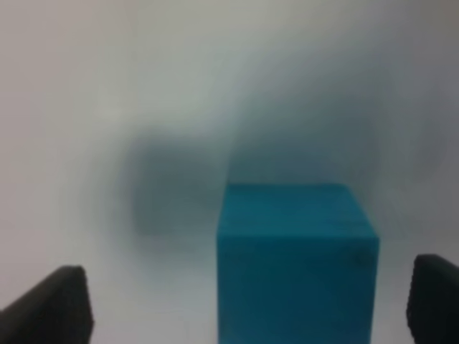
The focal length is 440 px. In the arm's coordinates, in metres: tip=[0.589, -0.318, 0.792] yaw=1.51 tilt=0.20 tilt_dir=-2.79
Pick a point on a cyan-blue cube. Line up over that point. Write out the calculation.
Cyan-blue cube: at (297, 257)
Spot straight below the gripper: (240, 281)
Offset right in the picture ≈ 0.014 m
Offset up in the picture ≈ 0.011 m
Picture right, in the arm's axes = (cos(yaw), sin(yaw)) = (cos(1.51), sin(1.51)) = (0.061, 0.998)
Picture up, in the arm's axes = (-sin(yaw), cos(yaw)) = (-0.998, 0.061)
Move = offset right × picture right + offset up × picture up = 0.014 × (0.061, 0.998) + 0.011 × (-0.998, 0.061) = (-0.010, 0.015) m
New position = tip + move = (0.589, -0.318) + (-0.010, 0.015) = (0.579, -0.303) m
Length of the move = √((-0.010)² + 0.015²) = 0.018 m
Lined up before the move (within 0.02 m)? 0.018 < 0.02, so yes
